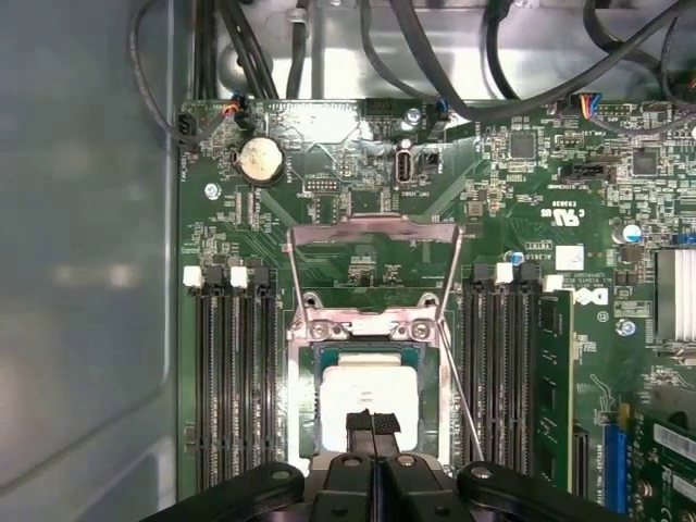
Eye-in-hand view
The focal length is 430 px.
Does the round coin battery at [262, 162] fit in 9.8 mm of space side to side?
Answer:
no
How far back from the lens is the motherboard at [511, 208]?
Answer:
around 204 mm
